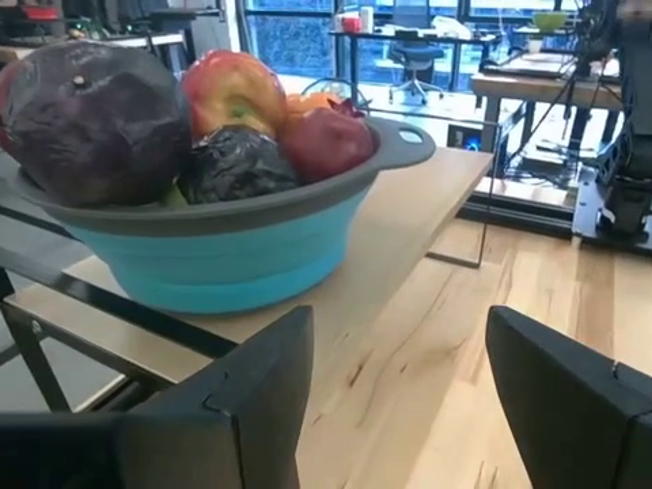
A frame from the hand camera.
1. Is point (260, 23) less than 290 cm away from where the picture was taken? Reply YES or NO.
NO
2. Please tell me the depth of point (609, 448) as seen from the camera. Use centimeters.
It's roughly 5.8 cm from the lens.
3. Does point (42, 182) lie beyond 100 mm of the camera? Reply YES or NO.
YES
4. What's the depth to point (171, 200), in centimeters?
The depth is 18.9 cm.
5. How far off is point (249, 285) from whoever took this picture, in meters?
I'd say 0.226 m.
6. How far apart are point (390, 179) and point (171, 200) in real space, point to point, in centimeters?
About 26.0 cm, straight-line.
